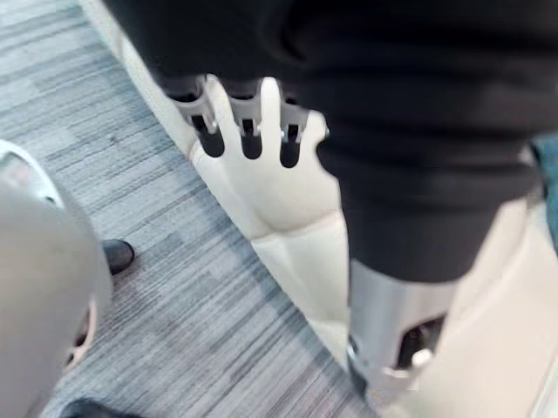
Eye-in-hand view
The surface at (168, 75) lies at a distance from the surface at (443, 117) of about 7 cm.
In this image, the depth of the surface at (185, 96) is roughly 10 cm.
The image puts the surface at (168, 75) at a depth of 8 cm.
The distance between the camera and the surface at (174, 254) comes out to 58 cm.
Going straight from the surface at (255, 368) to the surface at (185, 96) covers 64 cm.
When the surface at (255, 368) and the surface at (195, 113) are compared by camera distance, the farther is the surface at (255, 368).
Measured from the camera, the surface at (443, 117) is 4 cm away.
